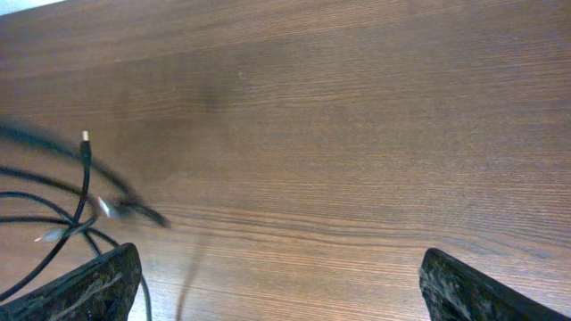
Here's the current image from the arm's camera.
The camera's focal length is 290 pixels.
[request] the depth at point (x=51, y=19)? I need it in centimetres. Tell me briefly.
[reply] Around 55.7 cm.
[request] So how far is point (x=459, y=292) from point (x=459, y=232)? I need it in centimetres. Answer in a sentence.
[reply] I get 27.0 cm.
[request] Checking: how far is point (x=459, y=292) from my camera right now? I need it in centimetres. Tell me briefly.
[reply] Roughly 7.5 cm.
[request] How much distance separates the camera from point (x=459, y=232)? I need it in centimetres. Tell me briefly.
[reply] Estimated at 30.3 cm.
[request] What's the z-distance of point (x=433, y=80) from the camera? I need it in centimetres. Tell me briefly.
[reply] About 33.5 cm.
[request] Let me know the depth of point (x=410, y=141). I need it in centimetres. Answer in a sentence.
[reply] I'd estimate 33.1 cm.
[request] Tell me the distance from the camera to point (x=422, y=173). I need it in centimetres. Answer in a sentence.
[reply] I'd estimate 32.2 cm.
